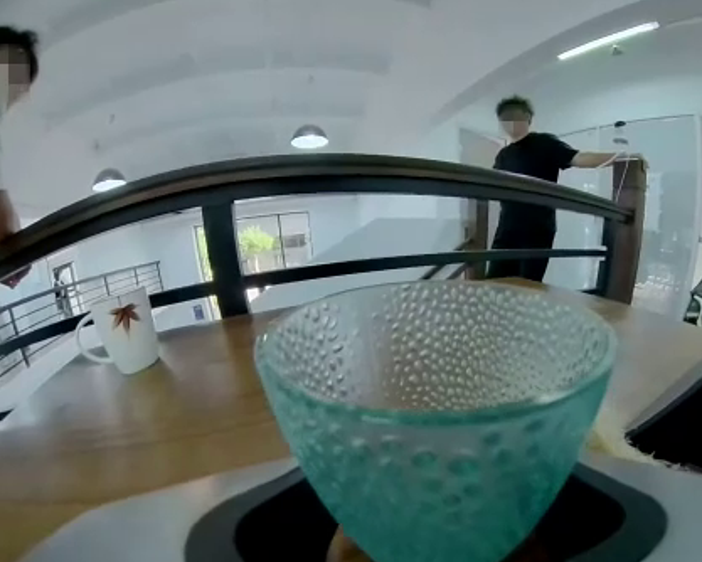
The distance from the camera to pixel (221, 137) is 170.5 inches.
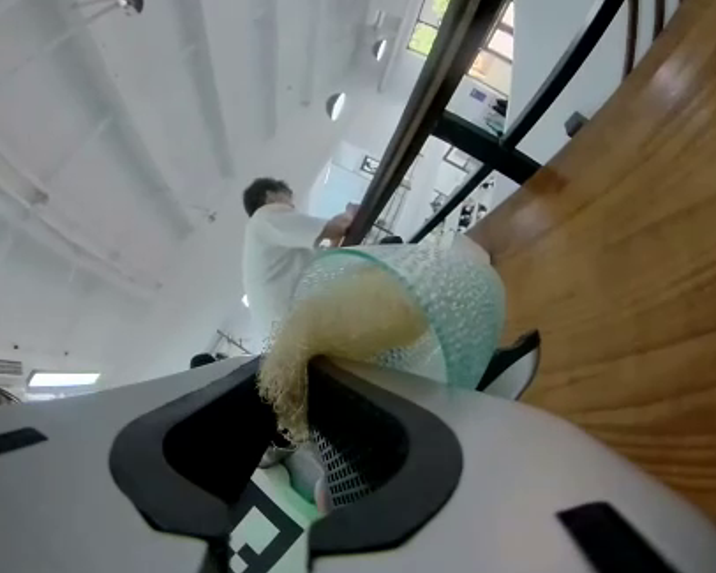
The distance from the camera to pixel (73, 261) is 78.1 inches.
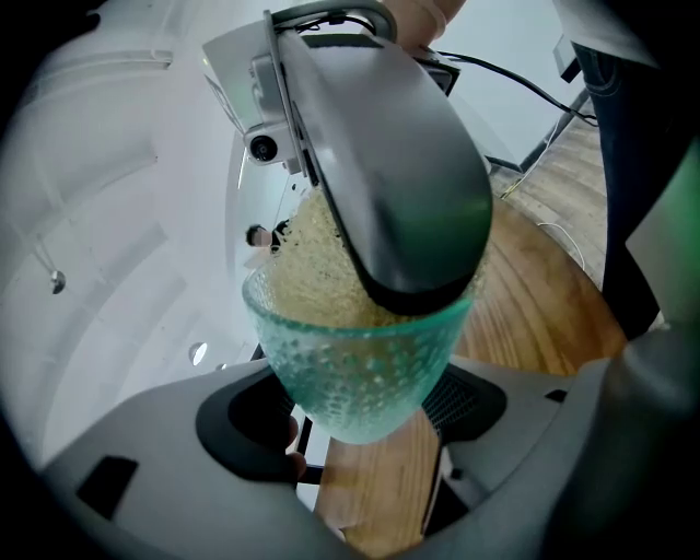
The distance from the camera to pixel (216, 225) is 67.7 inches.
